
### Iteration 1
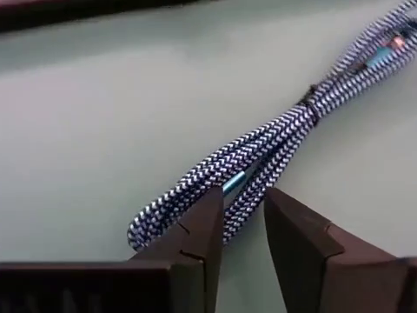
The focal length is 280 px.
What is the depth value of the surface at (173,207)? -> about 0.111 m
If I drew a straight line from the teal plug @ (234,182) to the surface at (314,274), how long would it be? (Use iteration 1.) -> about 0.056 m

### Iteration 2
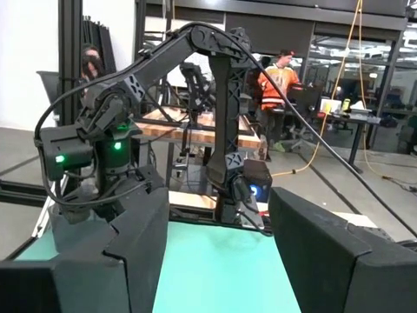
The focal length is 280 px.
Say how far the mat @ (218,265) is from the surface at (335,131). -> about 4.084 m
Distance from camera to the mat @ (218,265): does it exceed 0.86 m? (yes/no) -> no

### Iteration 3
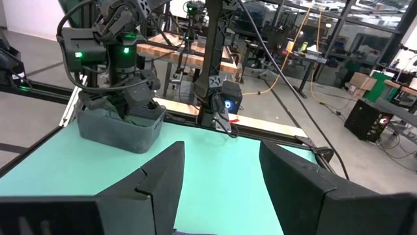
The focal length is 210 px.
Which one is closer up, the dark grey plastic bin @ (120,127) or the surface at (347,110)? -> the dark grey plastic bin @ (120,127)
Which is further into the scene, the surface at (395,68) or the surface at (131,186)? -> the surface at (395,68)
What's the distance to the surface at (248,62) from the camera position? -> about 4.155 m
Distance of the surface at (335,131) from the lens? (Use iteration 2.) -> about 4.109 m
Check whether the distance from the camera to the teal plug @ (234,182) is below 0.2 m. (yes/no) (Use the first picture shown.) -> yes
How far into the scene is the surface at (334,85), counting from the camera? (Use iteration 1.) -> about 0.131 m
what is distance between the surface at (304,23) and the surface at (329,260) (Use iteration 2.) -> about 4.347 m
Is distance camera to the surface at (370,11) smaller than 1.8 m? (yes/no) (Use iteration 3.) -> no
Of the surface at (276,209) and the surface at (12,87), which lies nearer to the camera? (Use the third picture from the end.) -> the surface at (276,209)
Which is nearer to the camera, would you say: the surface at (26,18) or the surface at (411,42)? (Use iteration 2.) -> the surface at (26,18)
